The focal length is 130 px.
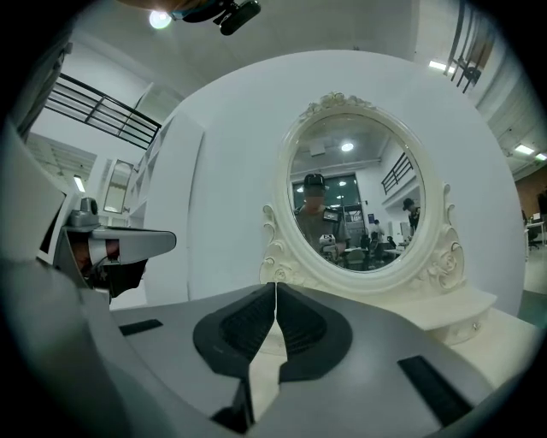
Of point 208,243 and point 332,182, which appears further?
point 208,243

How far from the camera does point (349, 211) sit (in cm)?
36.6

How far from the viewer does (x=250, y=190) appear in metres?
0.523

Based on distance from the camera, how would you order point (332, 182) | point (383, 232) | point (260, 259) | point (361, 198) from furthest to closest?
point (260, 259), point (332, 182), point (361, 198), point (383, 232)

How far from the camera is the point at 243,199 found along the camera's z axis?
20.95 inches

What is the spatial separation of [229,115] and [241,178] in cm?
57.3

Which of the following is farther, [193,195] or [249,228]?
[193,195]

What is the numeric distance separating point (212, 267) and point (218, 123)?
36.70 inches

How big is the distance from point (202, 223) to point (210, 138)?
0.597m

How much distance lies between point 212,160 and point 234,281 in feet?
2.188

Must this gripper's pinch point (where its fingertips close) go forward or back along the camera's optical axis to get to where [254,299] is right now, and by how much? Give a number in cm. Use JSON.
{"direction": "back", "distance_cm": 3.0}

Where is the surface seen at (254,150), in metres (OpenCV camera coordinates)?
(-0.097, -0.322, 0.554)

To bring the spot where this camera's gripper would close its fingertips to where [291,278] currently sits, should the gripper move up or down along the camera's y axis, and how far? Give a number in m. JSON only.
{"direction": "down", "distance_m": 0.121}

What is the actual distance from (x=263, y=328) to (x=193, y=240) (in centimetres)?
71.0

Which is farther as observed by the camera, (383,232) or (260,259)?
(260,259)

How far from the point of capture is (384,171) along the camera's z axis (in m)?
0.336

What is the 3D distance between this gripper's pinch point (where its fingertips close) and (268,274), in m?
0.310

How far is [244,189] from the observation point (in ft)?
1.761

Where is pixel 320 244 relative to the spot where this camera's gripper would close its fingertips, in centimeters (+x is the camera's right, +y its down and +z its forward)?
(14.5, 2.2, 26.6)

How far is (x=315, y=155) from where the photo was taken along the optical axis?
438 millimetres

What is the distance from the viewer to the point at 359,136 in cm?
38.0

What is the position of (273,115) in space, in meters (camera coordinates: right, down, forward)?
(-0.010, -0.520, 0.547)

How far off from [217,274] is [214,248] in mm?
119

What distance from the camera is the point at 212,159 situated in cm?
68.3

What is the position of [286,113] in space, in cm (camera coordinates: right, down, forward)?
(5.6, -50.7, 51.5)

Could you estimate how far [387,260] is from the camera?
293 mm

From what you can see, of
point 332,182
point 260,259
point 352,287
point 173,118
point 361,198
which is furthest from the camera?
point 173,118
